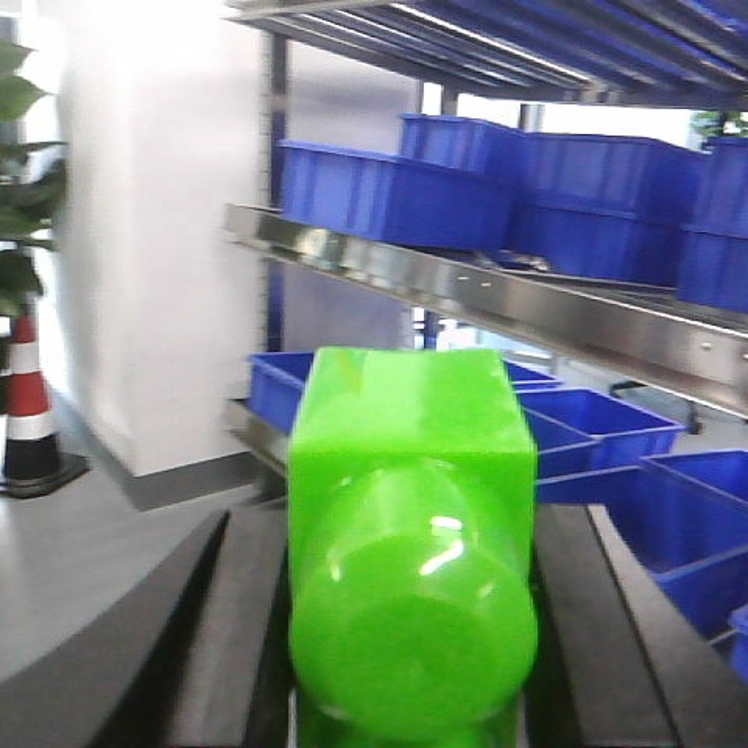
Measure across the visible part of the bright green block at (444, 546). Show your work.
Actual size: about 2.9 cm
Opposite edges: (289, 546), (532, 546)
Size in the image = 532 - 289 = 243 px
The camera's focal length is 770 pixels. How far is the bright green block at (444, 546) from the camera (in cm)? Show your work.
Distance from the camera = focal length * actual size / size in the image = 770 * 2.9 / 243 = 9.2 cm
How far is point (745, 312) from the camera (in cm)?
142.7
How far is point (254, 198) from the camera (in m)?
2.019
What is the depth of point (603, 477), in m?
1.532
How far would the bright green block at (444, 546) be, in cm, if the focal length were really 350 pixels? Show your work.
Distance from the camera = focal length * actual size / size in the image = 350 * 2.9 / 243 = 4.2 cm
